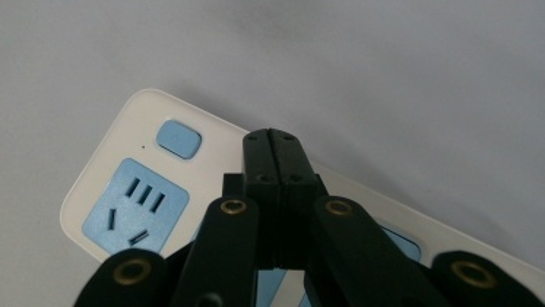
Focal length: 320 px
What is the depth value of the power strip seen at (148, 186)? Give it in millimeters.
Approximately 124 millimeters.

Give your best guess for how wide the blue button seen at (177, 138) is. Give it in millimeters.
Approximately 11 millimeters.

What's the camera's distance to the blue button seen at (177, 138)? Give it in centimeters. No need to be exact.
Approximately 13 centimeters.

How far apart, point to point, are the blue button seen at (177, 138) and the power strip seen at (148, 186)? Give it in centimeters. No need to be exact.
Approximately 2 centimeters.

